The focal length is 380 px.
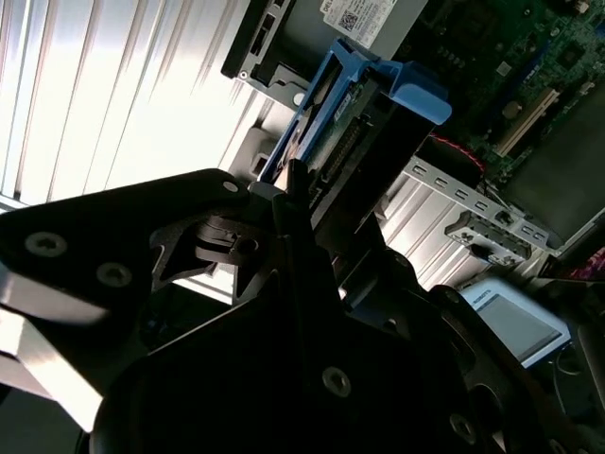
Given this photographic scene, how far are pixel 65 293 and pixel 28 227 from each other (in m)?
0.017

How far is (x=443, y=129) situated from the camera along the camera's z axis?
1.419ft

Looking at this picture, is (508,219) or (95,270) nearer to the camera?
(95,270)

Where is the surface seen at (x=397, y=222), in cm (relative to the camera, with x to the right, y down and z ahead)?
(13.4, -0.4, 52.3)

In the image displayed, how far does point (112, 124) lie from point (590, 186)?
0.526 metres

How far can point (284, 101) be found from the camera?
0.867 feet

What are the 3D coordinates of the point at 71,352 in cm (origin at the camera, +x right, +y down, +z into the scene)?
(-4.0, 2.2, 6.4)

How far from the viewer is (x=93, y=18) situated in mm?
385

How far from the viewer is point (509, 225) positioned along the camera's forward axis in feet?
1.056

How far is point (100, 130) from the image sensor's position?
44.8cm

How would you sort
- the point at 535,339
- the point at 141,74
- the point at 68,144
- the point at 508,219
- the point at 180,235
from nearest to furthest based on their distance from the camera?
1. the point at 180,235
2. the point at 508,219
3. the point at 141,74
4. the point at 68,144
5. the point at 535,339

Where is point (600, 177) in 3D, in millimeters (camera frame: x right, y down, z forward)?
(295, -47, 364)

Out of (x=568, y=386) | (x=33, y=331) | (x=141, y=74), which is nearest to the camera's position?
(x=33, y=331)

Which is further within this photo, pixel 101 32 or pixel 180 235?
pixel 101 32

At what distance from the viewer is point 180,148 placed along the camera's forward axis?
0.462 metres

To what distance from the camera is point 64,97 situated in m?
0.428

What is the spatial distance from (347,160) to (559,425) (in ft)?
0.308

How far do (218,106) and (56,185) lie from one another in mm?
247

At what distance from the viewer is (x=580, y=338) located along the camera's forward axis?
53.8 centimetres

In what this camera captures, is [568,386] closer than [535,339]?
No

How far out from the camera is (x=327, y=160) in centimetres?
14.2

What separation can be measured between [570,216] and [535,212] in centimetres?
4.2

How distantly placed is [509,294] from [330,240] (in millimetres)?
518
